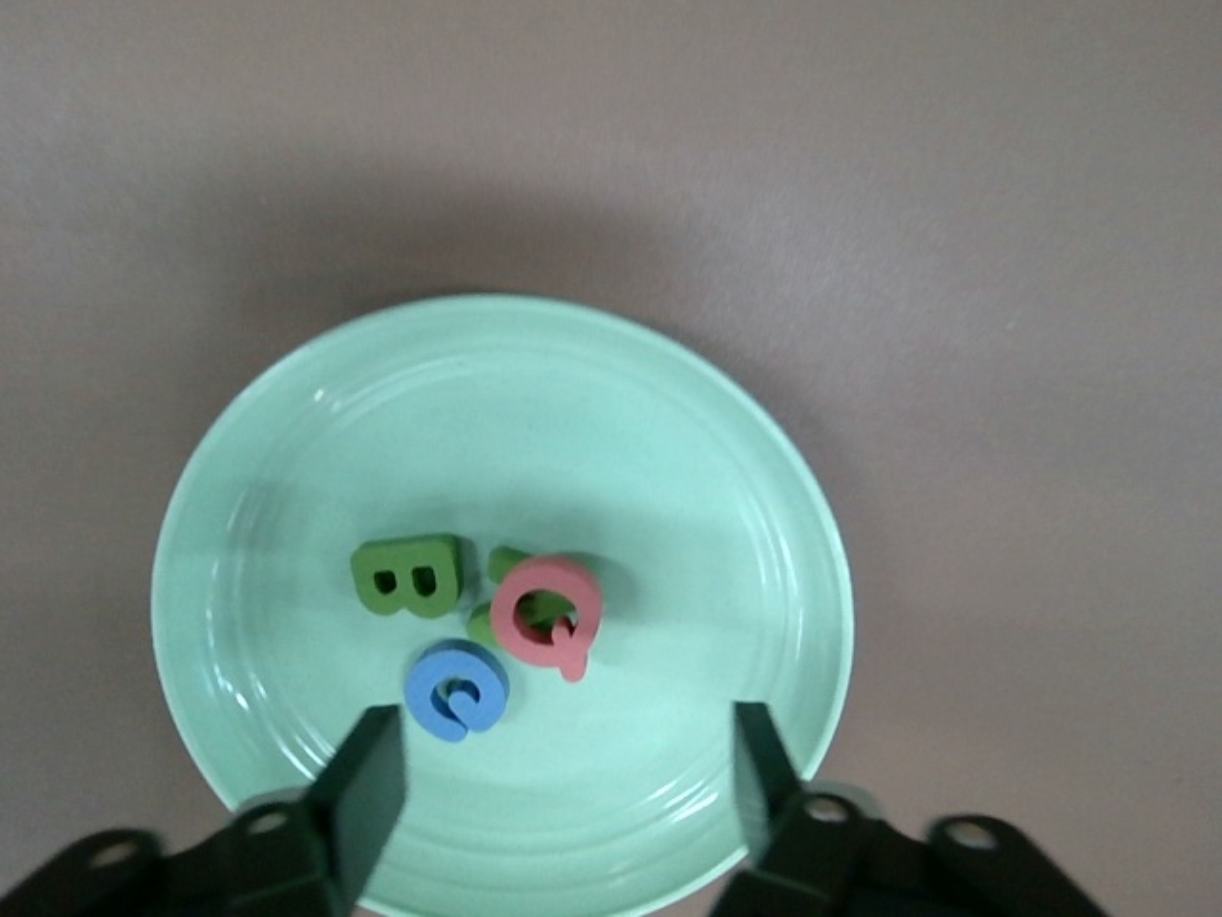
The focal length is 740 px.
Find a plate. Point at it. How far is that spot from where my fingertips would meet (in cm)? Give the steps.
Where the fingertips would meet: pixel (567, 730), depth ≈ 16.4 cm
Plate: pixel (531, 425), depth ≈ 21.4 cm
Forward = object depth - fingertip depth = 21.4 - 16.4 = 5.0 cm
Right of the fingertips ≈ -1.3 cm
Down from the fingertips ≈ -7.0 cm
Total distance = sqrt(forward^2 + right^2 + down^2) = sqrt(5.0^2 + (-1.3)^2 + (-7.0)^2) = 8.7 cm
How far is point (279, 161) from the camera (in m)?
0.20
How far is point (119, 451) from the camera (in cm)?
22.0
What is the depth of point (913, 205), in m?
0.20
